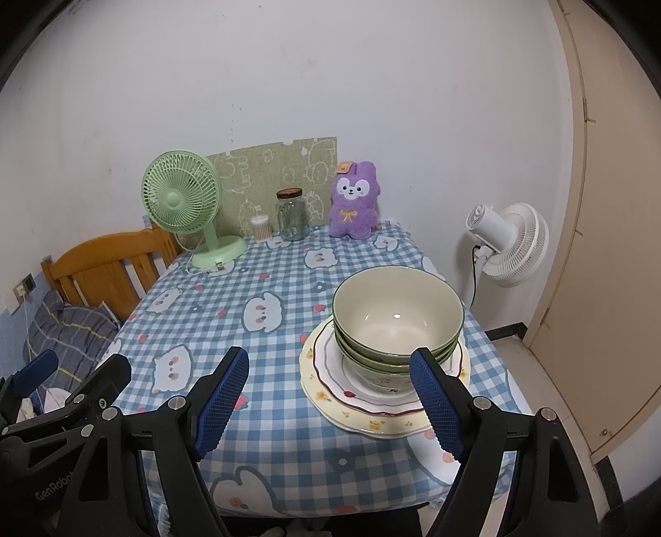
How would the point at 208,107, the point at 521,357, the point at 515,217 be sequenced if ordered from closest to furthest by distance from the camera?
the point at 208,107
the point at 515,217
the point at 521,357

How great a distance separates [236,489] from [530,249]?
81.7 cm

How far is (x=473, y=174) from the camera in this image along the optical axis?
71.6cm

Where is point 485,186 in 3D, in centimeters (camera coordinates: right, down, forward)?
(56.2, -35.1, 73.9)

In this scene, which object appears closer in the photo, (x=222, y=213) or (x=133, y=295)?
(x=222, y=213)

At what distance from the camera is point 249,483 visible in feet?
0.653

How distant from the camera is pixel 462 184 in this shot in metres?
0.736

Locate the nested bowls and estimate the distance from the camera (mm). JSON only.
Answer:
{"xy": [397, 318], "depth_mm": 273}

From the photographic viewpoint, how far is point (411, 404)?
224mm

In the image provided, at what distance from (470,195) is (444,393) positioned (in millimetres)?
890

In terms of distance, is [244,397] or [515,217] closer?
[244,397]

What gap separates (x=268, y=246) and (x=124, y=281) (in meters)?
0.675

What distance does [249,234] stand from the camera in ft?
2.571

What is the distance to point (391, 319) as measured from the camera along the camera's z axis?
273 mm

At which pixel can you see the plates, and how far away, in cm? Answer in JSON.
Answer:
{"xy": [383, 396], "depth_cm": 24.1}

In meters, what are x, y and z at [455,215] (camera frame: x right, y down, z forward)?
(0.446, -0.242, 0.796)

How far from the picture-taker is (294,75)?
0.531 metres

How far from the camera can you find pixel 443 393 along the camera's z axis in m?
0.080

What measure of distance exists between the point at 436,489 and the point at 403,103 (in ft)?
2.816
